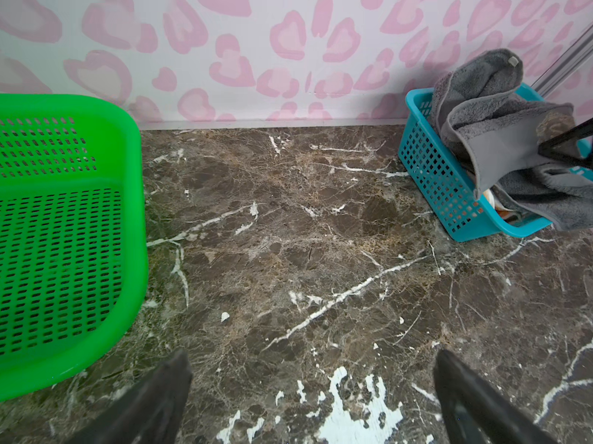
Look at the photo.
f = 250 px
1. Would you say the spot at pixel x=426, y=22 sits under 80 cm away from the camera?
yes
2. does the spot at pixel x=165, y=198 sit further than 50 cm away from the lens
no
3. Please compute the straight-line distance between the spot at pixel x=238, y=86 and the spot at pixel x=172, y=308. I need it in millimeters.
about 329 mm
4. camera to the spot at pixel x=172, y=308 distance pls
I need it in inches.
about 11.5 in
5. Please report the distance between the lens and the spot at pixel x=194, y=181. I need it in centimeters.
about 37.4 cm
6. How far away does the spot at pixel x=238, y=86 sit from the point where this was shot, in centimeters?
about 41.6 cm
